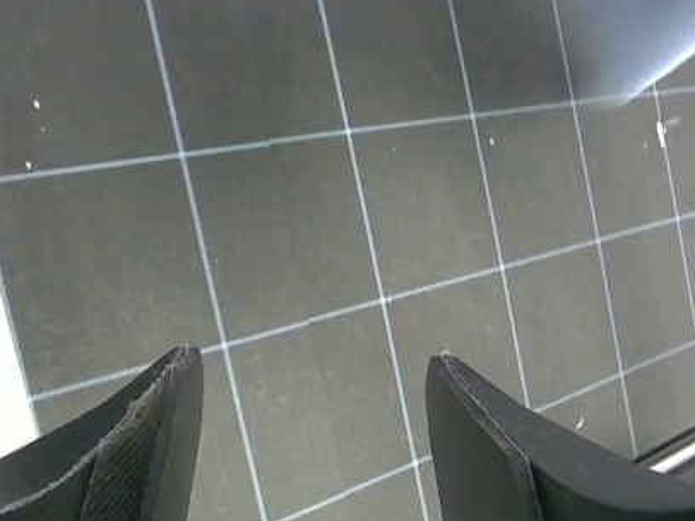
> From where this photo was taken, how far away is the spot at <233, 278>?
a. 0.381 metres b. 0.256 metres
a. 0.381 metres
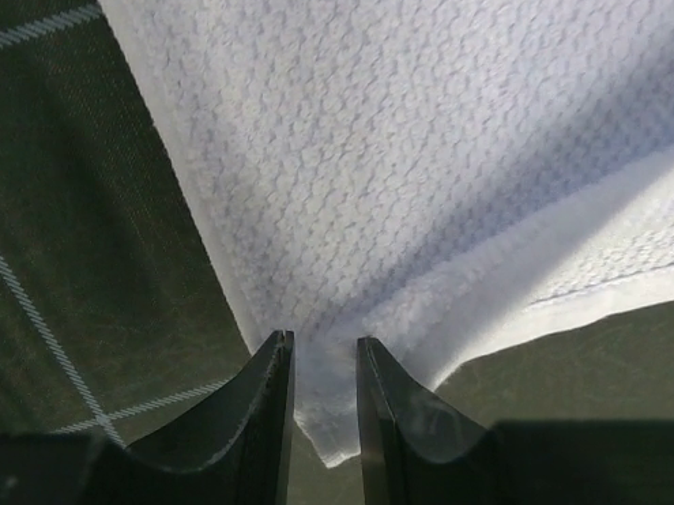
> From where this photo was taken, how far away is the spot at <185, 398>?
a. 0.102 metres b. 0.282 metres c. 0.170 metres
c. 0.170 metres
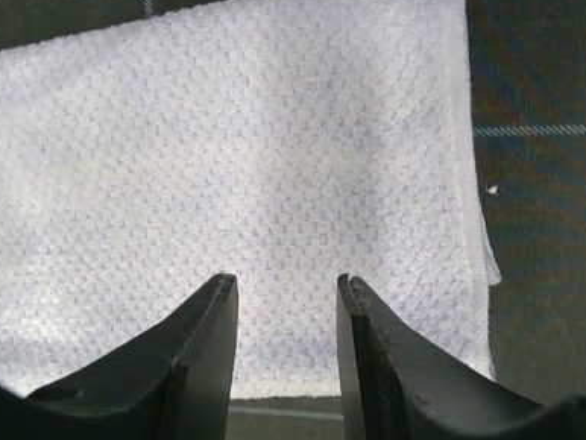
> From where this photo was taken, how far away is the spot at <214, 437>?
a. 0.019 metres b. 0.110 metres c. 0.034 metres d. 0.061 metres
b. 0.110 metres
